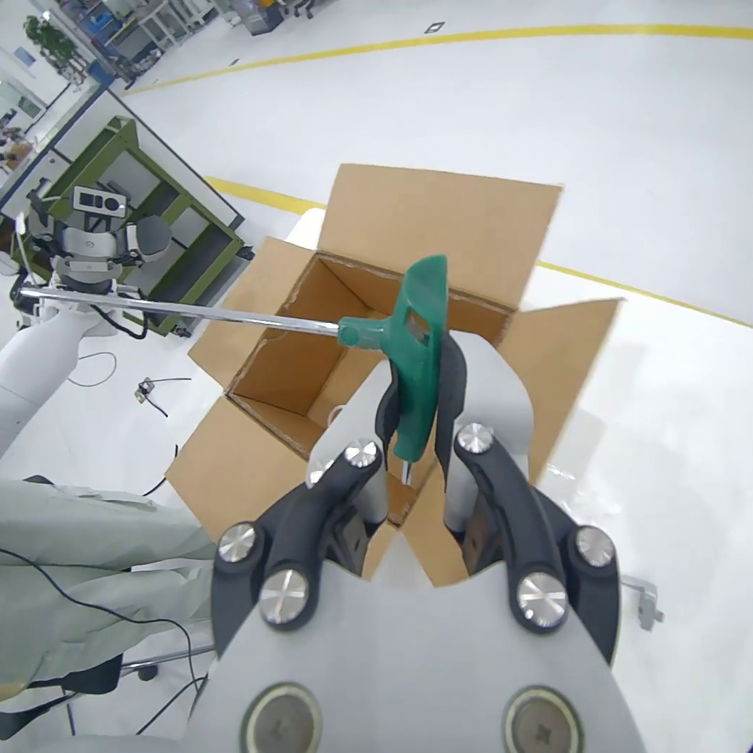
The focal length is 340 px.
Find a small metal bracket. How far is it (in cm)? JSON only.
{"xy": [646, 602], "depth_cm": 31.3}
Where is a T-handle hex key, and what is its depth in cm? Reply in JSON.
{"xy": [418, 341], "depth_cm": 12.2}
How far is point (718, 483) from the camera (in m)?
0.34
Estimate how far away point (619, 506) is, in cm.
37.1
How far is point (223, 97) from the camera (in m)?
2.84
